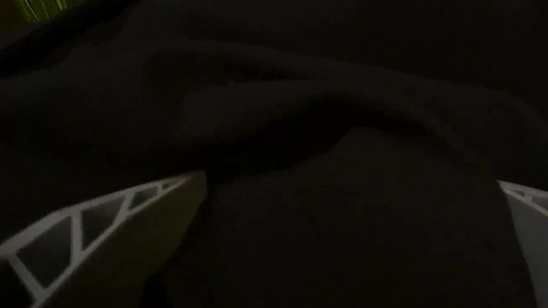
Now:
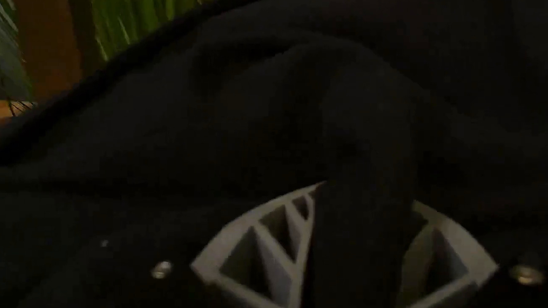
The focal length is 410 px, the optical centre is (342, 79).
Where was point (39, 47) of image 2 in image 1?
out of view
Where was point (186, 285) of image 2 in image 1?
on the gripper
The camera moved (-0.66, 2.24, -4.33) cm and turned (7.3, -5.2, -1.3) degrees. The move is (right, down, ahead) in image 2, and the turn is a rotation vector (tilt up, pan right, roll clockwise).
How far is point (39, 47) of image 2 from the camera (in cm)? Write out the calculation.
In image 1: out of view, so can't triangulate
Estimated depth ≈ 38.4 cm
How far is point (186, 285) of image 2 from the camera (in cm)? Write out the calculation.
In image 1: it moves with the camera, so can't triangulate
Estimated depth ≈ 7.4 cm
